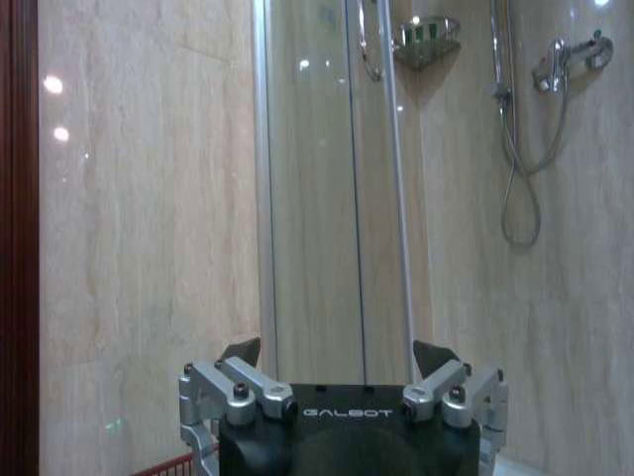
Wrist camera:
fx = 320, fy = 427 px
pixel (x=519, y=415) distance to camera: 1.14 m
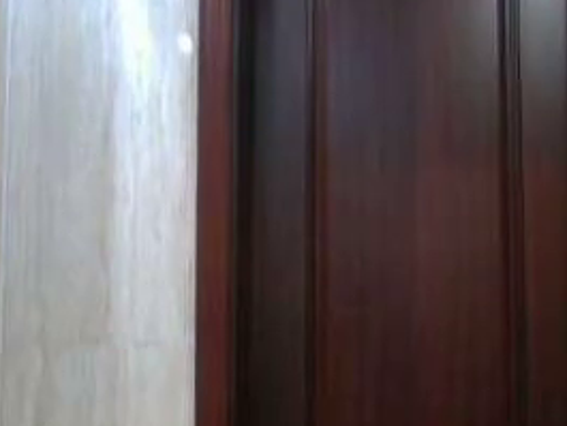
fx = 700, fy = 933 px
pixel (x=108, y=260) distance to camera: 1.39 m
